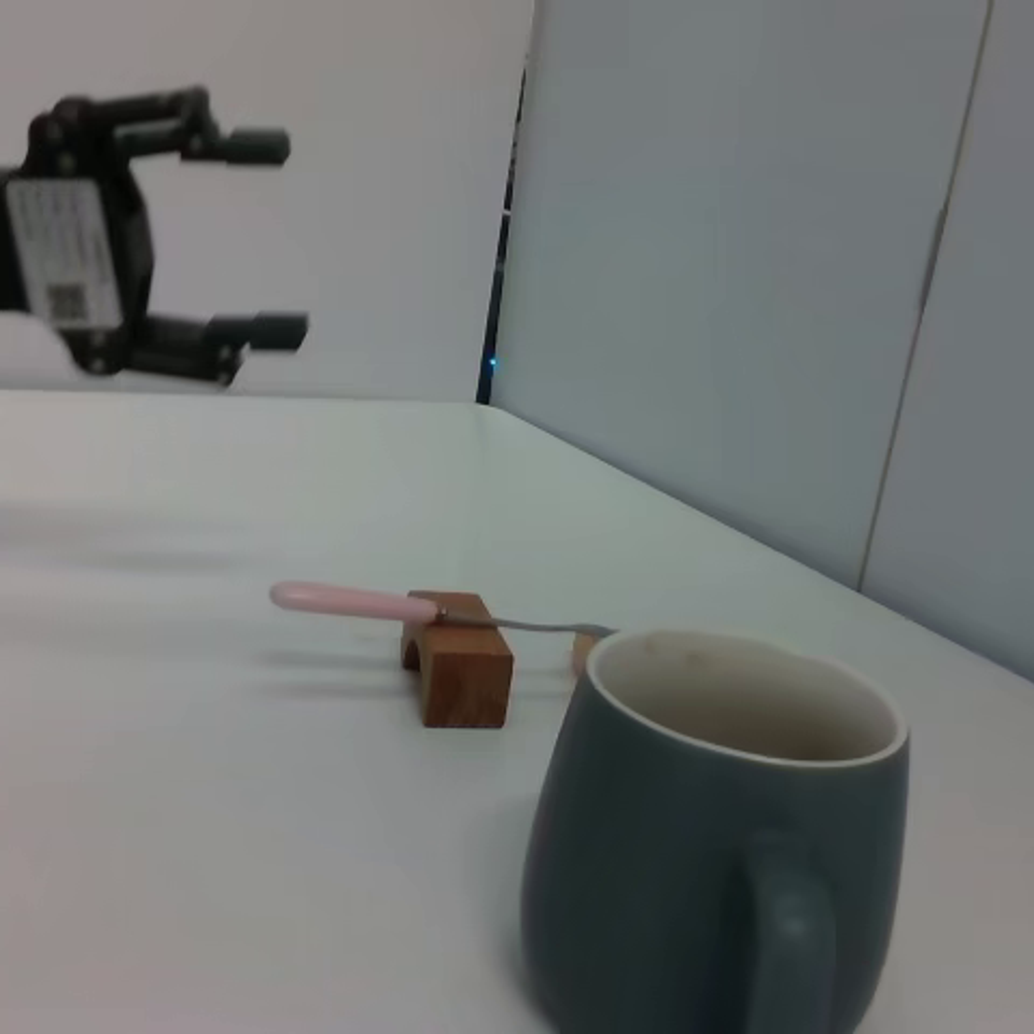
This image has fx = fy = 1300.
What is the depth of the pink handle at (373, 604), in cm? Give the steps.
Actual span ≈ 6.0 cm
Opposite edges: (270, 593), (437, 612)
Span in the image = √((437 − 270)² + (612 − 593)²) = 168 px
Distance = focal length × actual span ÷ span in the image = 1300 × 6.0 ÷ 168 = 46.4 cm
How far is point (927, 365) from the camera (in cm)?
65.5
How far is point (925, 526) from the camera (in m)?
0.66
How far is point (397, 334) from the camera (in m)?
0.94
